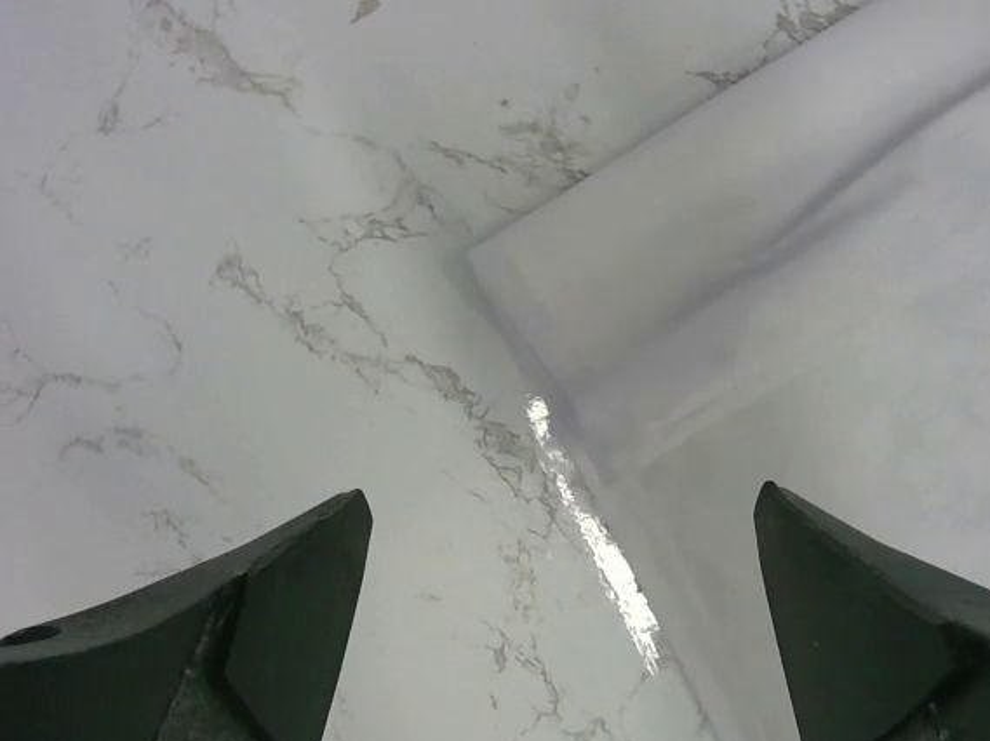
**The gripper tips — how far from the white fabric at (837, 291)?**
The white fabric sits 16.7 cm from the gripper's fingertips.

